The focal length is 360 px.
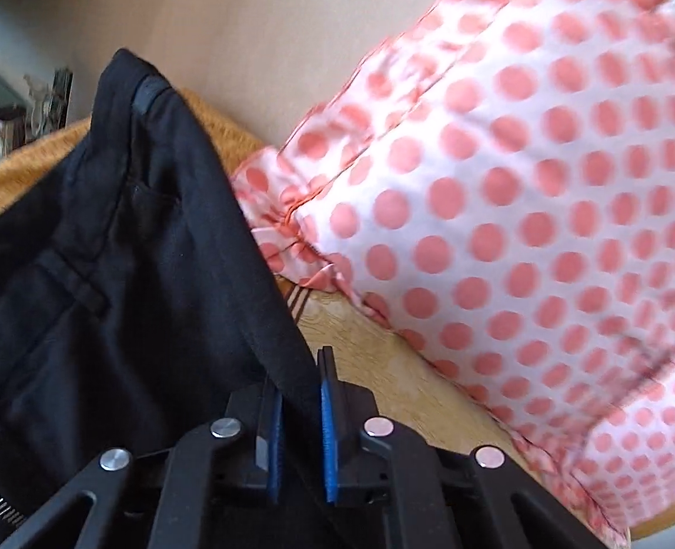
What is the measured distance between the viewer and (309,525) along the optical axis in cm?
12.1

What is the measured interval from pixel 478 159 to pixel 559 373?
222 millimetres

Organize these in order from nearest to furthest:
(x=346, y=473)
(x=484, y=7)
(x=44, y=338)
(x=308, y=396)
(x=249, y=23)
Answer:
(x=346, y=473)
(x=308, y=396)
(x=44, y=338)
(x=484, y=7)
(x=249, y=23)

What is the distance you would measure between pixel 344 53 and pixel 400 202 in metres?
0.189

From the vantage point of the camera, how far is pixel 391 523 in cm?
5.3

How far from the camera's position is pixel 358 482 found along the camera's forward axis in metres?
0.066

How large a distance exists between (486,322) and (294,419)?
23.2 centimetres

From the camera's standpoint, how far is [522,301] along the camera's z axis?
0.890 feet

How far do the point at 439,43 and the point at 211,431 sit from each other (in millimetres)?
315

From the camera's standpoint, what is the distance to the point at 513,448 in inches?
13.11

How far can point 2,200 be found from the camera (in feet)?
0.518

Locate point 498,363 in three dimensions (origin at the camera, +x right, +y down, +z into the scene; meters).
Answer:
(0.150, 0.082, 0.302)

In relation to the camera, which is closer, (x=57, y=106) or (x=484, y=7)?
(x=484, y=7)

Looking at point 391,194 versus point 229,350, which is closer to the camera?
point 229,350

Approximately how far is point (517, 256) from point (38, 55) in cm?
77.8

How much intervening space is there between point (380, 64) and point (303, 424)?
11.49 inches

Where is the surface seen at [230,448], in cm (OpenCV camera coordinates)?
(-2.3, 3.9, 7.1)

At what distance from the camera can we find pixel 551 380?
301 mm

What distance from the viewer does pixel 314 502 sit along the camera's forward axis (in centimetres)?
12.8

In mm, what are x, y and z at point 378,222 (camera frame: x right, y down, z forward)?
(32, -39, 273)

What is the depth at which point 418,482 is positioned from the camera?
0.061 m

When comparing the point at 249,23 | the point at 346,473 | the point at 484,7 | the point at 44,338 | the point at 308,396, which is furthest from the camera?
the point at 249,23

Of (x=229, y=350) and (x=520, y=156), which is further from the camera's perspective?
(x=520, y=156)
